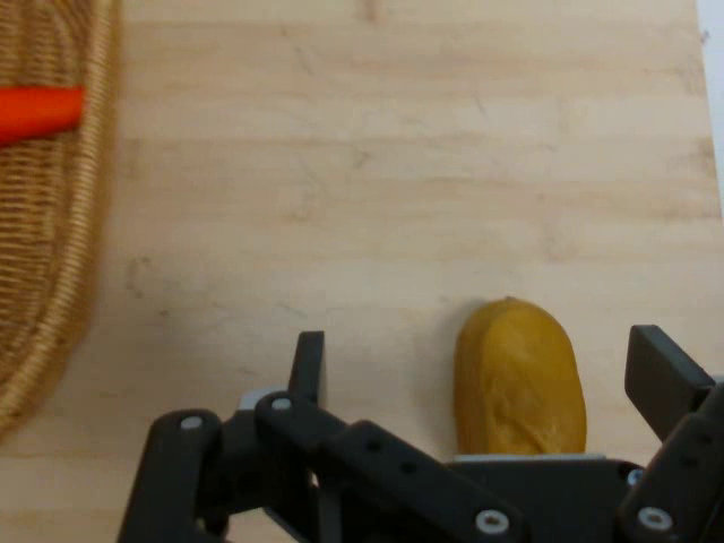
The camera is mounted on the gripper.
**60 cm: is the surface at (442, 401) farther than that from the camera?**
No.

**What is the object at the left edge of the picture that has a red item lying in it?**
It is a woven wicker basket.

**What depth does the camera see the board seen at (396, 169) at in cm? Roughly is fine. Tell me briefly.**
The board seen at (396, 169) sits about 37 cm away.

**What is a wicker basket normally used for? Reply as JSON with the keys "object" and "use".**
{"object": "wicker basket", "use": "holding or carrying things"}

**Determine the additional camera distance of the surface at (497, 80) over the potato seen at (520, 380). [cm] Roughly is fine. Tell me briefly.**
10 cm.

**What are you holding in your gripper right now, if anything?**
Nothing, the gripper is open.

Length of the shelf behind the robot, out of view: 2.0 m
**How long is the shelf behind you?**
The shelf behind me is 2.0 m long.

**How much distance lies between the potato seen at (520, 380) and the board seen at (396, 169), point to point in cm? Roughly is fine. Tell me briefly.**
My estimate is 14 cm.

